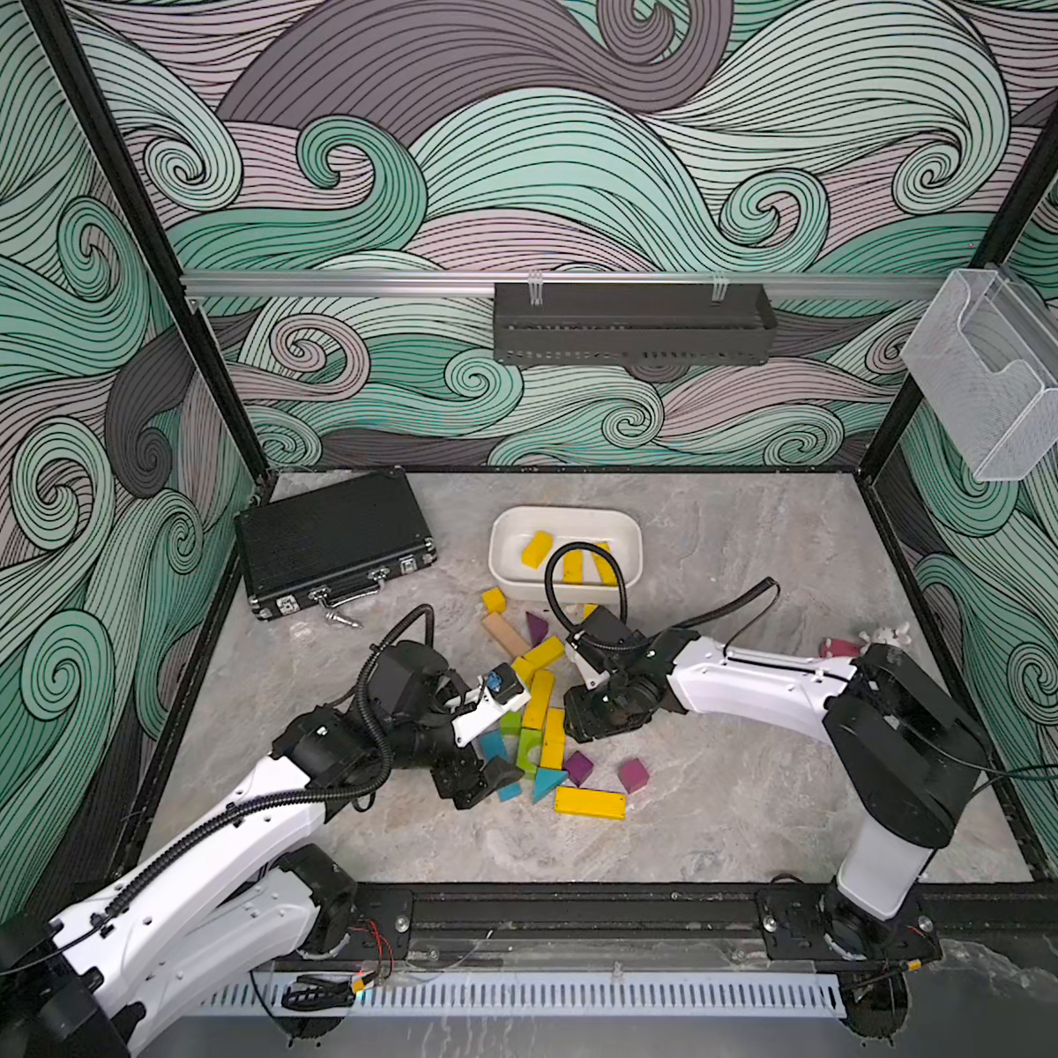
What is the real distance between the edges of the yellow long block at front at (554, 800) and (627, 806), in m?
0.095
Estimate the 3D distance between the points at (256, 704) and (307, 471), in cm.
49.6
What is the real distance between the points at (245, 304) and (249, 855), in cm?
83.9
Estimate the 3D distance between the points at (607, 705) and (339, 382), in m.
0.732
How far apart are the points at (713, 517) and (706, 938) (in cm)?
66.3
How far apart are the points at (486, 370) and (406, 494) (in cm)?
25.8
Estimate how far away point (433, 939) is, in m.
0.740
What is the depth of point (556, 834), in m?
0.817
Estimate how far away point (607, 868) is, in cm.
79.3
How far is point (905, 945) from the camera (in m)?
0.732
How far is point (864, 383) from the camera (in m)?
1.137
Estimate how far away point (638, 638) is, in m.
0.729
